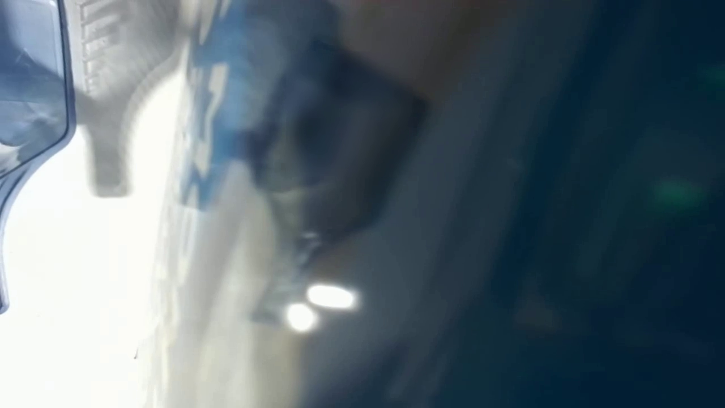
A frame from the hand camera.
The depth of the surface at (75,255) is 0.213 m.
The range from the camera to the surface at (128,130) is 0.208 m.
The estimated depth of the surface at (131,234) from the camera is 0.223 m.
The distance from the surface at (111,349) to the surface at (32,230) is 0.080 m.
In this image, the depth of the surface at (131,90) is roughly 0.204 m.
